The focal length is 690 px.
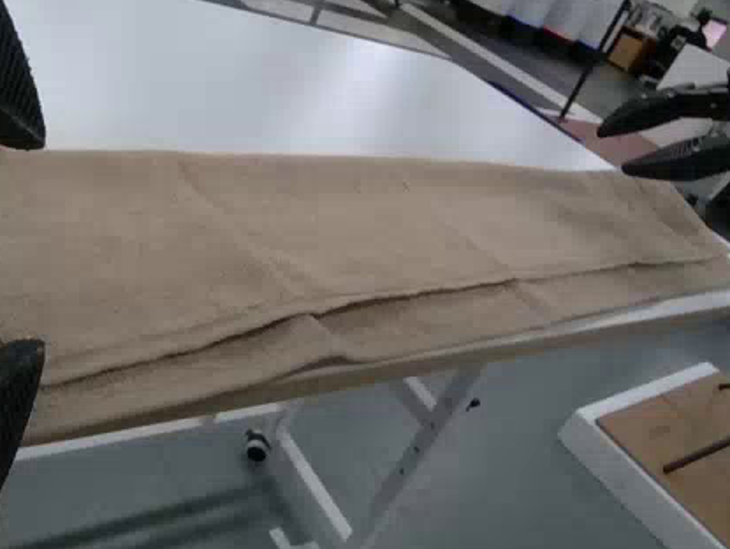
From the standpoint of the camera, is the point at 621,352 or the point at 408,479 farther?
the point at 621,352

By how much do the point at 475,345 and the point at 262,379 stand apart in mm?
152

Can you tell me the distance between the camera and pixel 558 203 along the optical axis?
0.658 metres

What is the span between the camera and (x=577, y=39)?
7837 mm

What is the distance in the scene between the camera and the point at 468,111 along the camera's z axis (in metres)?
0.876

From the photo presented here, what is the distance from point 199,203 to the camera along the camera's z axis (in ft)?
1.207

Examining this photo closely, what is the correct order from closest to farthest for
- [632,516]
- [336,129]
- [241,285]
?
[241,285] → [336,129] → [632,516]

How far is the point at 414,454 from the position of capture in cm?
106.4

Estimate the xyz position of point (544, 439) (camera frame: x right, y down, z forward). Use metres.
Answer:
(0.453, 0.419, 1.844)

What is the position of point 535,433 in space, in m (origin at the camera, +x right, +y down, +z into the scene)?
(0.430, 0.406, 1.840)

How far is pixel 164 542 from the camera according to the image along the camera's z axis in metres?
1.115

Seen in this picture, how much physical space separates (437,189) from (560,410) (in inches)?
61.97

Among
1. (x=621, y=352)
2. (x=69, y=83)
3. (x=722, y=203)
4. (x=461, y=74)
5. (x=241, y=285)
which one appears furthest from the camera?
(x=722, y=203)

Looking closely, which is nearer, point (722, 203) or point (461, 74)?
point (461, 74)

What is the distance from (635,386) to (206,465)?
1.532 meters

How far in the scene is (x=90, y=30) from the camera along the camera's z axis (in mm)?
563

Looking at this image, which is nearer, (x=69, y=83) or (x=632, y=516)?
(x=69, y=83)

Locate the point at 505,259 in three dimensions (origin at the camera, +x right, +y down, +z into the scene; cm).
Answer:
(9.7, -1.1, 49.6)

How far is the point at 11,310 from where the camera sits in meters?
0.250

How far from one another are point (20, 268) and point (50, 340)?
0.043 metres

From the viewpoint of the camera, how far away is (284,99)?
0.624 meters

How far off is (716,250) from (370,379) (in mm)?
541

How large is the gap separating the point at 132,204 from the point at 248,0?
494.7 cm
